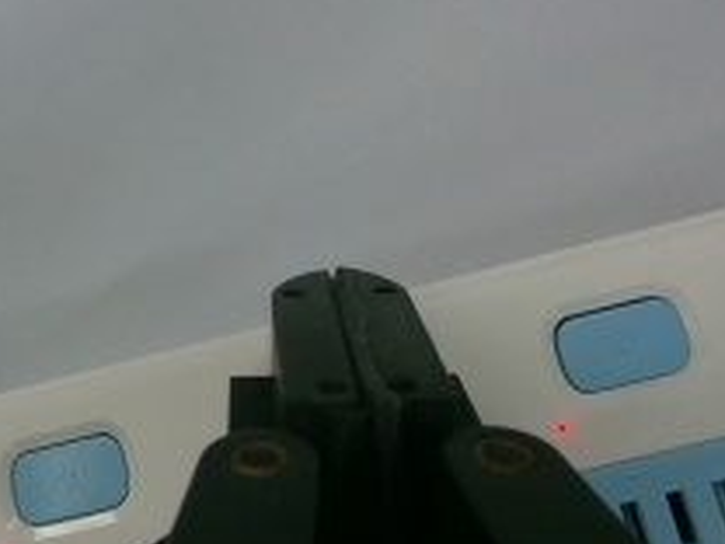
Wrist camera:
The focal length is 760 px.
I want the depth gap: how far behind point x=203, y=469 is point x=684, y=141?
about 9 cm
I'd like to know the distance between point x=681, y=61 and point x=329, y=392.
about 12 cm
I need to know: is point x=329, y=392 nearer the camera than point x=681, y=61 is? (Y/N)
Y
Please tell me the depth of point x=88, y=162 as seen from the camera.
about 15 cm
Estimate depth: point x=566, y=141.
about 15 cm
